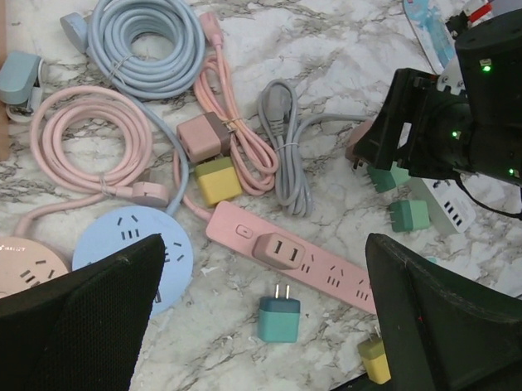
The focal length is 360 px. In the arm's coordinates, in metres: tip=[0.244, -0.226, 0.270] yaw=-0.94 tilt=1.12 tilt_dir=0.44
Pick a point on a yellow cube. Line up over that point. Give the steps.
Yellow cube: pixel (216, 177)
Where the gripper would land: (186, 260)
Error right in the image ≈ 0.027 m
Error up in the image ≈ 0.088 m
Image right, in the arm's axes = (cos(yaw), sin(yaw)) = (cos(-0.94), sin(-0.94)) = (0.590, -0.808)
Image up, in the arm's axes = (-sin(yaw), cos(yaw)) = (0.808, 0.590)
Move = error right × image right + error up × image up = 0.027 × (0.590, -0.808) + 0.088 × (0.808, 0.590) = (0.087, 0.030) m
Target = tip + move = (0.244, -0.226) + (0.087, 0.030) = (0.331, -0.196) m
Length of the move = √(0.087² + 0.030²) = 0.092 m
Lined up before moving (within 0.02 m)? 0.092 ≥ 0.02, so no
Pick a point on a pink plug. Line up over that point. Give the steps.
Pink plug: pixel (210, 21)
Where the gripper would land: (186, 260)
Error right in the image ≈ 0.010 m
Error up in the image ≈ 0.268 m
Image right, in the arm's axes = (cos(yaw), sin(yaw)) = (cos(-0.94), sin(-0.94)) = (0.590, -0.808)
Image up, in the arm's axes = (-sin(yaw), cos(yaw)) = (0.808, 0.590)
Move = error right × image right + error up × image up = 0.010 × (0.590, -0.808) + 0.268 × (0.808, 0.590) = (0.222, 0.150) m
Target = tip + move = (0.244, -0.226) + (0.222, 0.150) = (0.466, -0.076) m
Length of the move = √(0.222² + 0.150²) = 0.268 m
Lined up before moving (within 0.02 m)? 0.268 ≥ 0.02, so no
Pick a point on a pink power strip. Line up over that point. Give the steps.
Pink power strip: pixel (324, 271)
Where the gripper would land: (186, 260)
Error right in the image ≈ 0.155 m
Error up in the image ≈ -0.010 m
Image right, in the arm's axes = (cos(yaw), sin(yaw)) = (cos(-0.94), sin(-0.94)) = (0.590, -0.808)
Image up, in the arm's axes = (-sin(yaw), cos(yaw)) = (0.808, 0.590)
Move = error right × image right + error up × image up = 0.155 × (0.590, -0.808) + (-0.010) × (0.808, 0.590) = (0.083, -0.131) m
Target = tip + move = (0.244, -0.226) + (0.083, -0.131) = (0.327, -0.357) m
Length of the move = √(0.083² + (-0.131)²) = 0.155 m
Lined up before moving (within 0.02 m)? 0.155 ≥ 0.02, so no
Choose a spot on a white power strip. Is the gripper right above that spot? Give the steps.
White power strip: pixel (451, 210)
Where the gripper would land: (186, 260)
Error right in the image ≈ 0.354 m
Error up in the image ≈ 0.072 m
Image right, in the arm's axes = (cos(yaw), sin(yaw)) = (cos(-0.94), sin(-0.94)) = (0.590, -0.808)
Image up, in the arm's axes = (-sin(yaw), cos(yaw)) = (0.808, 0.590)
Move = error right × image right + error up × image up = 0.354 × (0.590, -0.808) + 0.072 × (0.808, 0.590) = (0.267, -0.244) m
Target = tip + move = (0.244, -0.226) + (0.267, -0.244) = (0.511, -0.470) m
Length of the move = √(0.267² + (-0.244)²) = 0.362 m
Lined up (within 0.02 m)? 0.362 ≥ 0.02, so no
